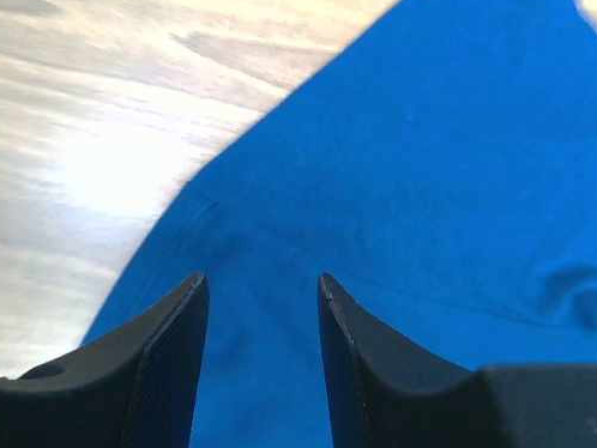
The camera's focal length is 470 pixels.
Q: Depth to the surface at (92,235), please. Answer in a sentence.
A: From where the picture was taken, the surface at (92,235) is about 8.0 inches away.
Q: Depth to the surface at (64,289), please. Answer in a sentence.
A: From where the picture was taken, the surface at (64,289) is about 8.0 inches away.
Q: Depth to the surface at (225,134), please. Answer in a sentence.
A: From where the picture was taken, the surface at (225,134) is about 8.4 inches away.
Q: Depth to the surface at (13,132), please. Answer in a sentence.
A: From where the picture was taken, the surface at (13,132) is about 7.7 inches away.
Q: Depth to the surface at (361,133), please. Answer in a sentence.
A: From where the picture was taken, the surface at (361,133) is about 8.7 inches away.
